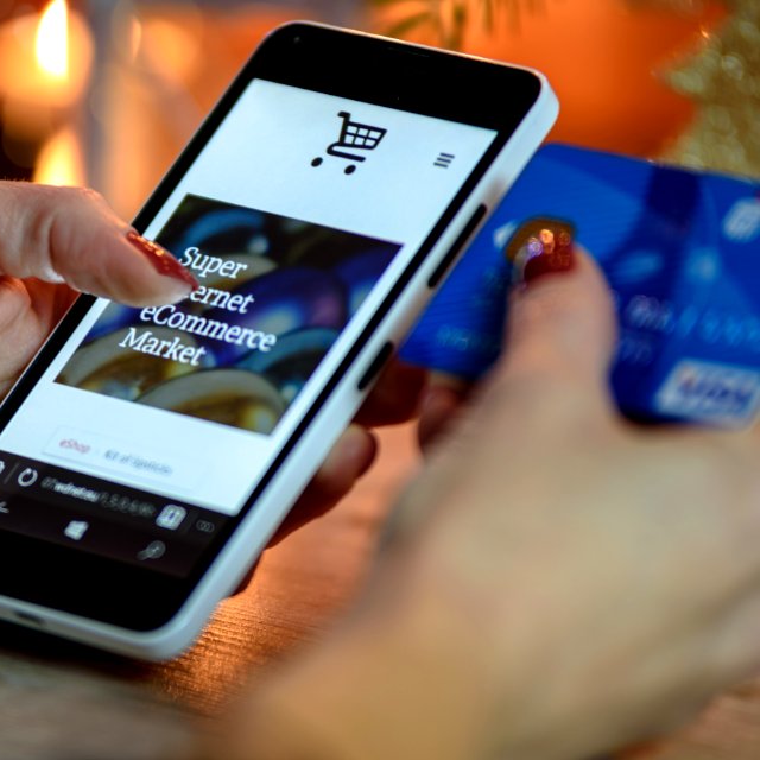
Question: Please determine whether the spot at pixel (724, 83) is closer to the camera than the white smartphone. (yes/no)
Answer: no

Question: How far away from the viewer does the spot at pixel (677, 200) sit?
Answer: The spot at pixel (677, 200) is at a depth of 36.8 cm.

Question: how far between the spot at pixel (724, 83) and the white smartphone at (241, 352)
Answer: Between the spot at pixel (724, 83) and the white smartphone at (241, 352), the distance is 15.2 cm.

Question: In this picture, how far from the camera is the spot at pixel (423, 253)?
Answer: The spot at pixel (423, 253) sits 39.9 cm from the camera.

